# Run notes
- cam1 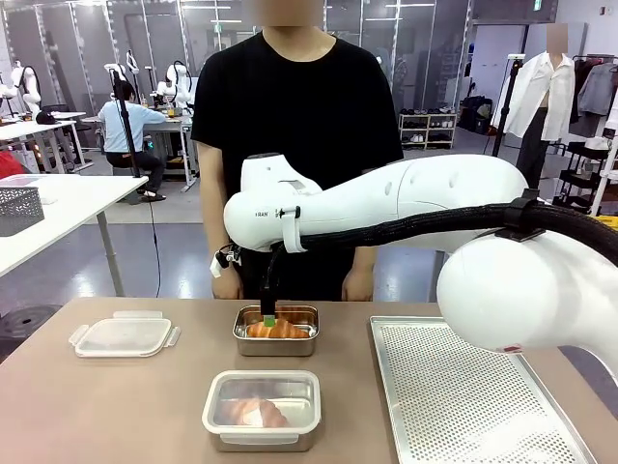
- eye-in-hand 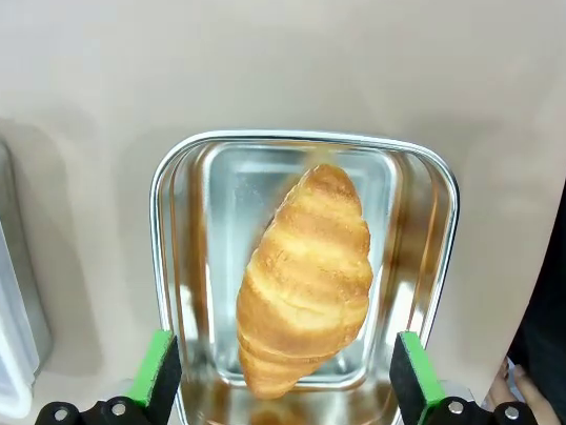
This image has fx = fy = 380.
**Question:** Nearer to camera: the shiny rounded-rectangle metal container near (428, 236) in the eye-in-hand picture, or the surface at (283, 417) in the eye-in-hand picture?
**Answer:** The shiny rounded-rectangle metal container near (428, 236) in the eye-in-hand picture.

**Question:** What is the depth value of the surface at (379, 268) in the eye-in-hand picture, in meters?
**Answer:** 0.214 metres.

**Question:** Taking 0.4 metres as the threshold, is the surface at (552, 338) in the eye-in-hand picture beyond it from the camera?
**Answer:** Nope.

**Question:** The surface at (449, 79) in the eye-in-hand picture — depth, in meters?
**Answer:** 0.182 metres.

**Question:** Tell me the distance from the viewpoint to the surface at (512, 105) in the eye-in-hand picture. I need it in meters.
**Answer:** 0.185 metres.

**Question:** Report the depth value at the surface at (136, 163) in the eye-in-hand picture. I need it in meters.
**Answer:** 0.198 metres.

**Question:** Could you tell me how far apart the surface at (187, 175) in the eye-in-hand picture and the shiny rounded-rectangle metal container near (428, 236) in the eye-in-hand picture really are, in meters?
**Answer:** 0.116 metres.

